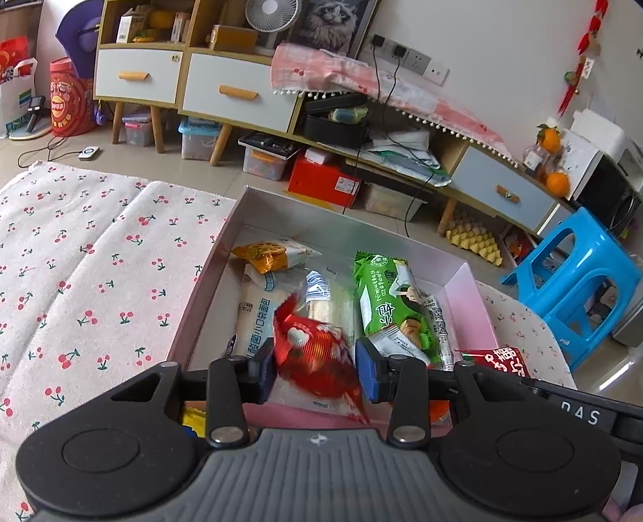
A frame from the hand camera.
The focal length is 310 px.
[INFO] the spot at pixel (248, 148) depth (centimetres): 96.6
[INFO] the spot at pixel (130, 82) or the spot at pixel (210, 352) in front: spot at pixel (210, 352)
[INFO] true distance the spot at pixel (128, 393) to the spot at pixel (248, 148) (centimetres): 100.7
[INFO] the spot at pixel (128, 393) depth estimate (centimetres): 6.8
